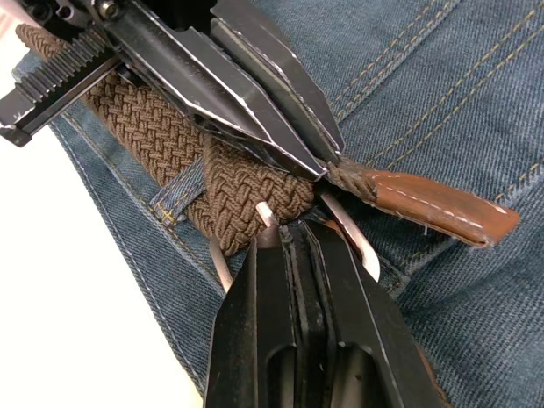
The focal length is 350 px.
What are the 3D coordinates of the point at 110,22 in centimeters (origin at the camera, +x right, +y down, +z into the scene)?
(-4.5, -5.0, 9.4)

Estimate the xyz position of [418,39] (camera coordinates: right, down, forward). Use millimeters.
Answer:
(50, -56, 116)

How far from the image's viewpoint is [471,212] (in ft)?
0.246

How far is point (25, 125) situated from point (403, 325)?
0.125 m

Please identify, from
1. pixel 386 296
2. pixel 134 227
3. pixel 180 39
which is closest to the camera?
pixel 386 296

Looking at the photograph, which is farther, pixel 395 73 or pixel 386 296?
pixel 395 73

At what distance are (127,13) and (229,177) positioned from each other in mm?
53

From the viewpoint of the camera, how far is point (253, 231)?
0.319 ft

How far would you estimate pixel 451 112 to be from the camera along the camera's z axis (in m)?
0.104

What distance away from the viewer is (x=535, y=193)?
88 millimetres

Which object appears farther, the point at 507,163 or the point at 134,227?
the point at 134,227

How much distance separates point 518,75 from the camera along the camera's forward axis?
0.099 m

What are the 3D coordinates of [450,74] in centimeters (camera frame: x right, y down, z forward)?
(5.7, -4.1, 10.8)

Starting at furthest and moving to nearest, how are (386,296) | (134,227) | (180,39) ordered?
1. (134,227)
2. (180,39)
3. (386,296)

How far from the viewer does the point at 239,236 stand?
0.099 metres

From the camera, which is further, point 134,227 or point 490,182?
point 134,227

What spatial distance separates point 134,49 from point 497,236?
10.1 cm

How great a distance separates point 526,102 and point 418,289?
0.201 feet

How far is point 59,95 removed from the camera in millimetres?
115

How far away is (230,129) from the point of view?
0.093 metres

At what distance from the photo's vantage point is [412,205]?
3.13 inches

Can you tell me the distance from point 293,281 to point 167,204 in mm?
72
